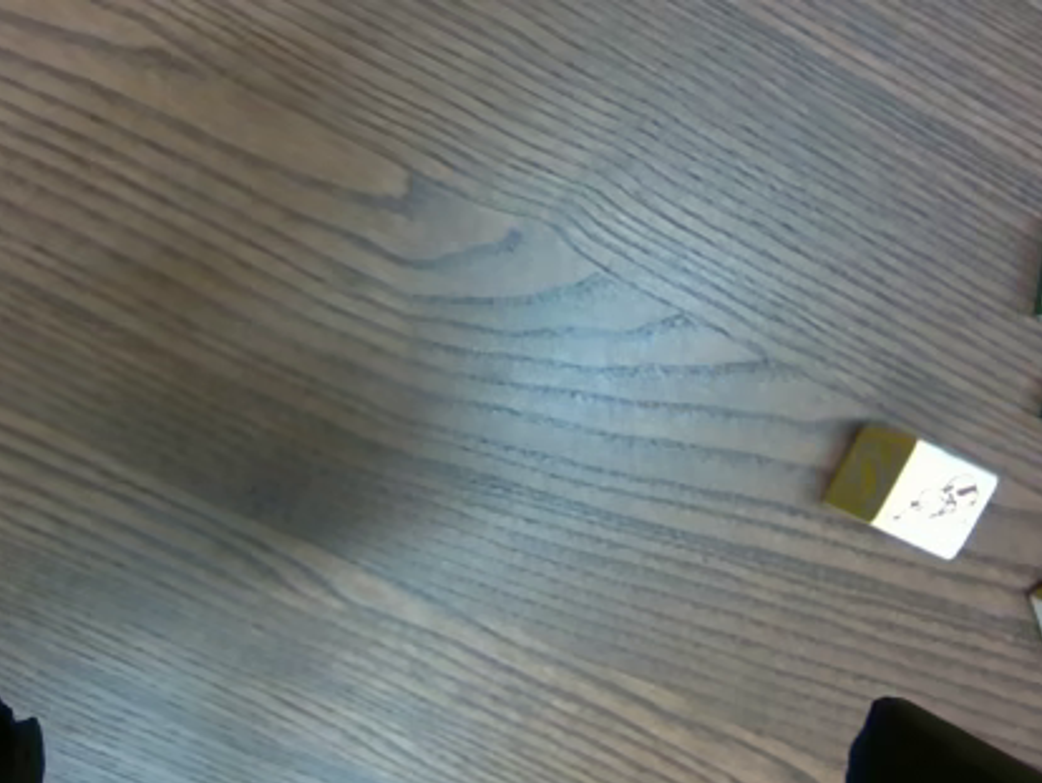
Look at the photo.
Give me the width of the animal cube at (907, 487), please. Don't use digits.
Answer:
Three centimetres.
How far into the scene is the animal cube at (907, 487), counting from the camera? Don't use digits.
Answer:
Twenty-five centimetres.
